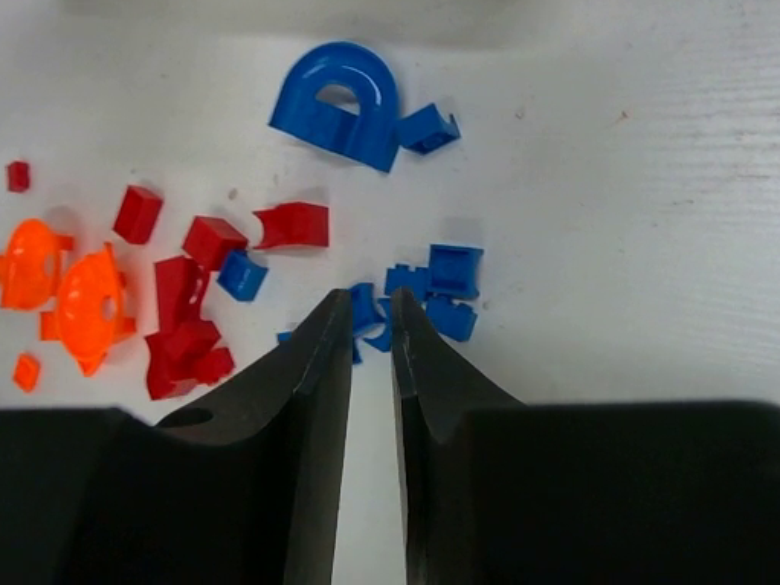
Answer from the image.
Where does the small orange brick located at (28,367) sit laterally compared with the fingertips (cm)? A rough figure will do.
left 19 centimetres
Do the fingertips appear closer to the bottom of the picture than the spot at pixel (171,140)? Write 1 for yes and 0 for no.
1
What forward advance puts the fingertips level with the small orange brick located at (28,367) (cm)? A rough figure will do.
about 7 centimetres
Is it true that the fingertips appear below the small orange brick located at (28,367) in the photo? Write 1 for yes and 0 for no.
0
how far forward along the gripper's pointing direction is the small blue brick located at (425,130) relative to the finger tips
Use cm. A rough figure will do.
about 7 centimetres
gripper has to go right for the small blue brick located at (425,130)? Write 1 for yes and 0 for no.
1
